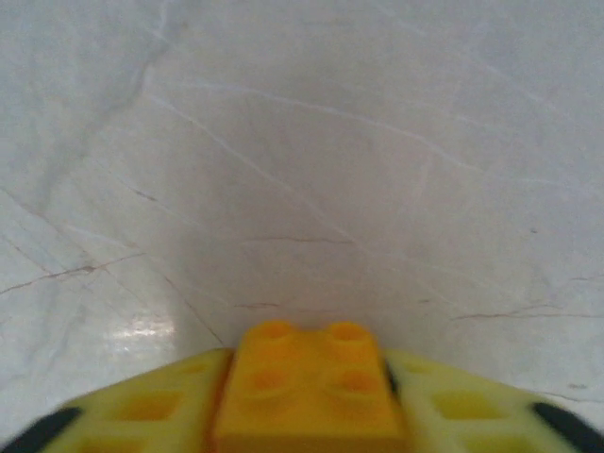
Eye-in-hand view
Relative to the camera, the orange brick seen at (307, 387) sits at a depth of 65 millimeters.
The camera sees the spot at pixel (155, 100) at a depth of 75 millimeters.
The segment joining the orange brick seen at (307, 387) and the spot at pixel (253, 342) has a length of 19 millimeters.
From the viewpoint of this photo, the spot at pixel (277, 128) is 77 millimeters away.
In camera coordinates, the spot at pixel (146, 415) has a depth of 72 millimeters.
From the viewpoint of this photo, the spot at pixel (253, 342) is 80 millimeters away.
